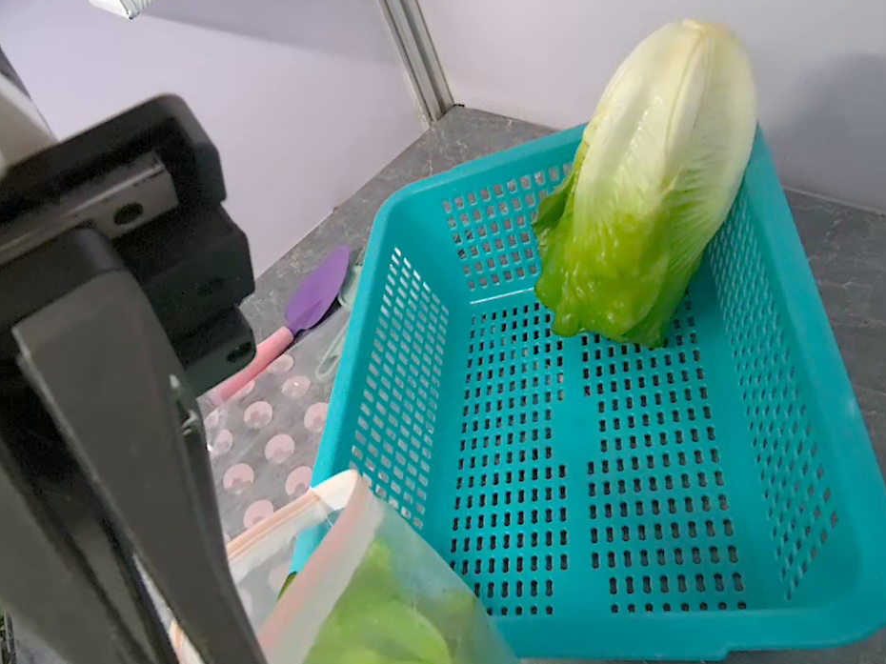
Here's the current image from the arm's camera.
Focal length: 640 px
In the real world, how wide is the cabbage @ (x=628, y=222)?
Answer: 3.7 inches
